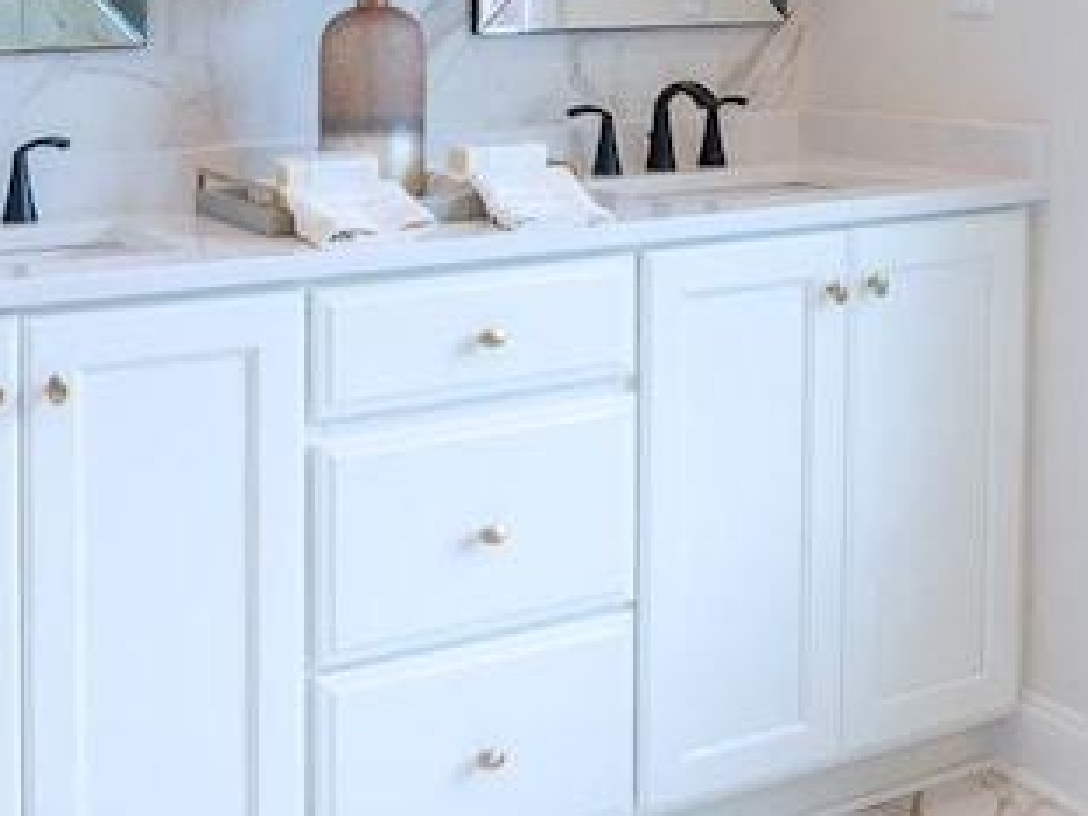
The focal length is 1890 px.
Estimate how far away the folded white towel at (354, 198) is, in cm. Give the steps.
Edges: (287, 215), (418, 197)
Actual span ≈ 15.7 cm
Span in pixels = sqrt((418 - 287)^2 + (215 - 197)^2) = 132 px
Distance from the camera = focal length * actual span / span in pixels = 1890 * 15.7 / 132 = 224.8 cm
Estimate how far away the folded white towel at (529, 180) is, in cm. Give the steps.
Edges: (447, 158), (610, 216)
Actual span ≈ 21.8 cm
Span in pixels = sqrt((610 - 447)^2 + (216 - 158)^2) = 173 px
Distance from the camera = focal length * actual span / span in pixels = 1890 * 21.8 / 173 = 238.2 cm
